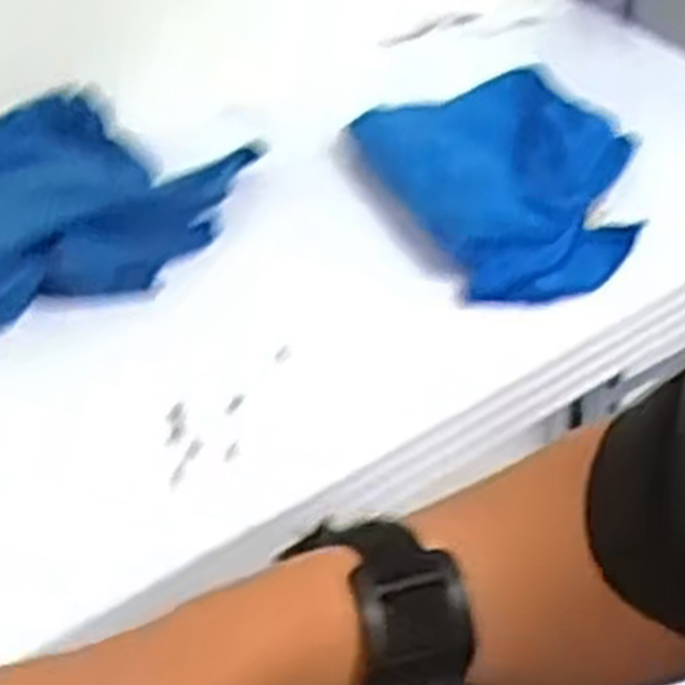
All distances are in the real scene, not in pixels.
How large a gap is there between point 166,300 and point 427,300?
0.170m

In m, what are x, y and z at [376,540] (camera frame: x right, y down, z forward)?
(0.011, 0.059, 0.382)

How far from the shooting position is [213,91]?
1366mm

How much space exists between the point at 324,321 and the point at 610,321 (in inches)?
7.15

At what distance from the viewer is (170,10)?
124.4 cm

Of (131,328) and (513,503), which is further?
(131,328)

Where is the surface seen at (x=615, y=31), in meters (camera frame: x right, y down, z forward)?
(0.232, -0.265, 1.011)

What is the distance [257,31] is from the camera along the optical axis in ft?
4.231

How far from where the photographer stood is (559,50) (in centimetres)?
104.3

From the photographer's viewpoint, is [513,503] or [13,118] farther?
[13,118]

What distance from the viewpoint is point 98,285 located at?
80.5 cm

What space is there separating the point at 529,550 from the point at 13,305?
48.6 cm

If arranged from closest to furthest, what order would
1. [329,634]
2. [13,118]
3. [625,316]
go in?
1. [329,634]
2. [625,316]
3. [13,118]

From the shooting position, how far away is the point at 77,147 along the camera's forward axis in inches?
33.64

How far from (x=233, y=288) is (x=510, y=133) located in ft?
0.704

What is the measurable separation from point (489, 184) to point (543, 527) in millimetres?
442

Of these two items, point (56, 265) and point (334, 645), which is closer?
point (334, 645)

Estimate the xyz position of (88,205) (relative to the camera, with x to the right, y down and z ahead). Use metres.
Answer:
(-0.162, -0.090, 0.812)

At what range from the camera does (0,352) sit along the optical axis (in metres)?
0.798

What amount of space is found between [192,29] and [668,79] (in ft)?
1.653

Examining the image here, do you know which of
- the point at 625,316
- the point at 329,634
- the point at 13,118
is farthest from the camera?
the point at 13,118

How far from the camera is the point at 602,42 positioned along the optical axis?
40.22 inches

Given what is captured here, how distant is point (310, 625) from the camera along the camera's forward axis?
14.29 inches
